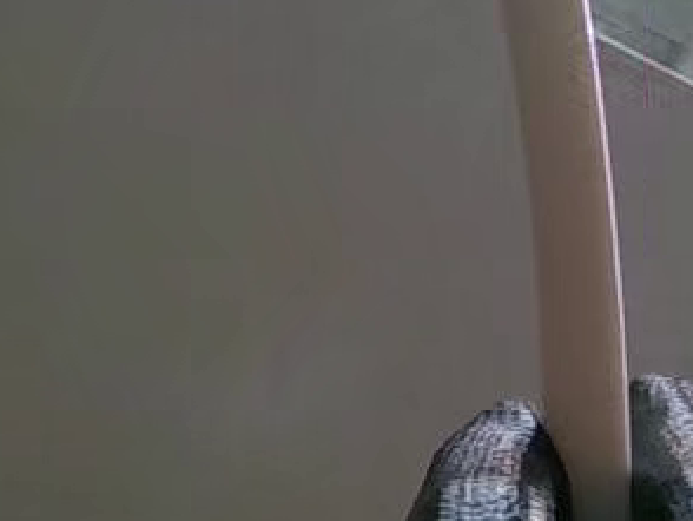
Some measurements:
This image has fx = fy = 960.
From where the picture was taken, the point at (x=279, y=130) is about 32 centimeters away.
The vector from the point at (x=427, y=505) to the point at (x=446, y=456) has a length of 1 centimeter.
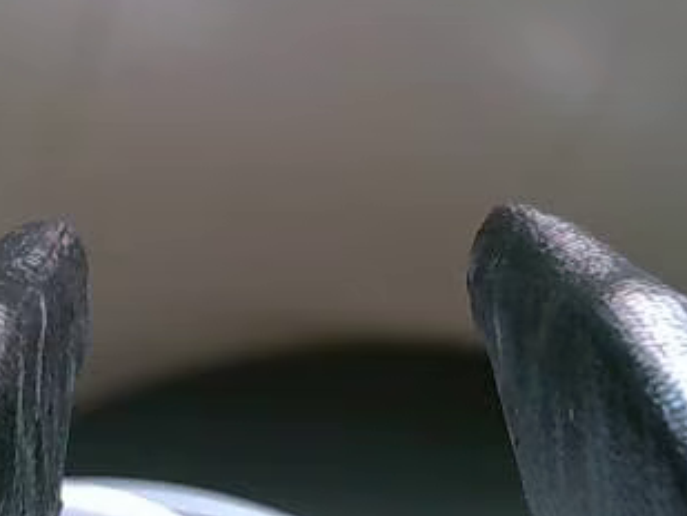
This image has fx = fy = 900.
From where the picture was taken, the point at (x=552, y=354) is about 9 centimeters away.
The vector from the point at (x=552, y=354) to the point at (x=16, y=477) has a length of 5 centimeters.
